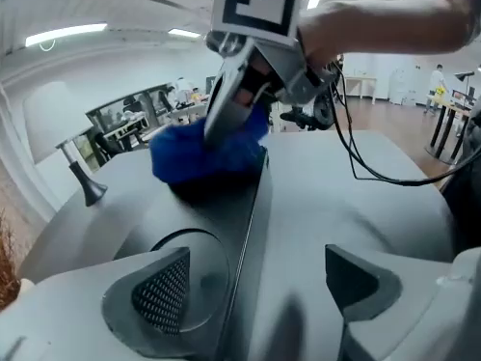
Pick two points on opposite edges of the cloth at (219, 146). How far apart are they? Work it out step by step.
True size ≈ 15.1 cm
Endpoints: (151, 166), (266, 134)
Size in pixels = √((266 - 151)² + (166 - 134)²) = 119 px
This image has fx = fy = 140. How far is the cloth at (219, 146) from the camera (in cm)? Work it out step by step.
Depth = focal length × true size / size in pixels = 140 × 15.1 / 119 = 17.8 cm
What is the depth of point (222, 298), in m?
0.077
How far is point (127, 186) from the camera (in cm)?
35.1
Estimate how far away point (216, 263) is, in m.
0.098
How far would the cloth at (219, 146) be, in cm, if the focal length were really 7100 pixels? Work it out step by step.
Depth = focal length × true size / size in pixels = 7100 × 15.1 / 119 = 900.9 cm
